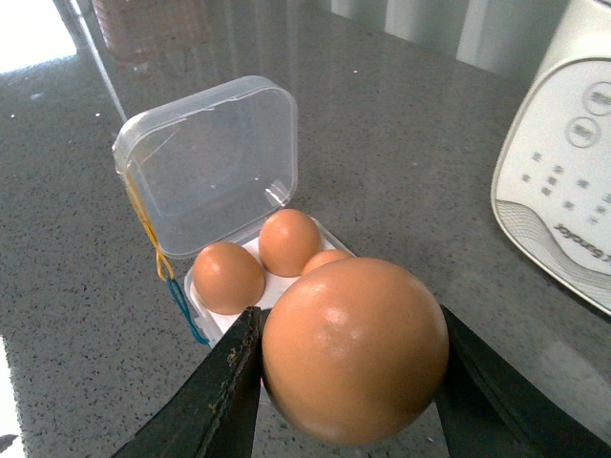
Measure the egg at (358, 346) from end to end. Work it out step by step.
Physical size ≈ 4.2 cm
Edges: (286, 419), (422, 283)
Size in the image = sqrt((422 - 286)^2 + (419 - 283)^2) = 192 px
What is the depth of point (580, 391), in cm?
21.7
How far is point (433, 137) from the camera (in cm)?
40.5
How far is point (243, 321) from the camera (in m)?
0.09
